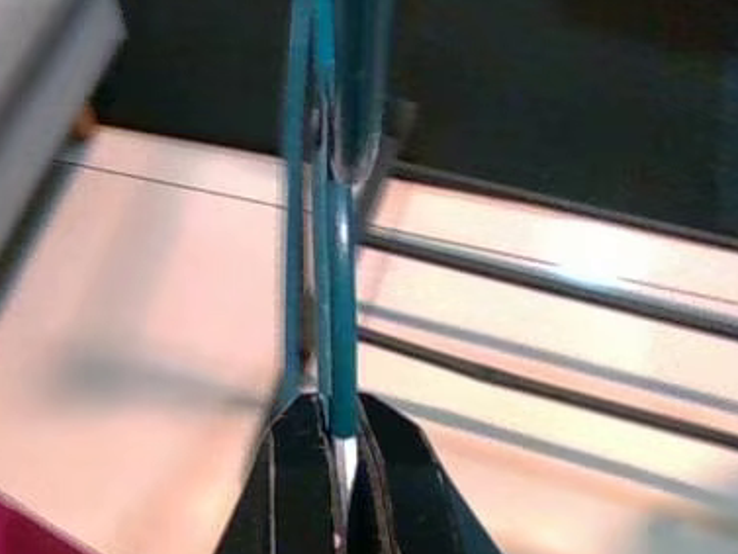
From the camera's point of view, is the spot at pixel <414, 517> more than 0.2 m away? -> no
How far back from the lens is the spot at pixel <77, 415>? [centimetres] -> The estimated depth of the spot at pixel <77, 415> from the camera is 80.9 cm.
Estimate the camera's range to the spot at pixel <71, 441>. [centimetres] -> The camera is separated from the spot at pixel <71, 441> by 79.3 cm.
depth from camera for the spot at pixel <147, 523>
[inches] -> The spot at pixel <147, 523> has a depth from the camera of 29.5 in.
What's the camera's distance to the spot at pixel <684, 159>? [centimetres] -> From where the picture was taken, the spot at pixel <684, 159> is about 105.3 cm away.
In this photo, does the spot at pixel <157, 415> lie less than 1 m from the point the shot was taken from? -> yes
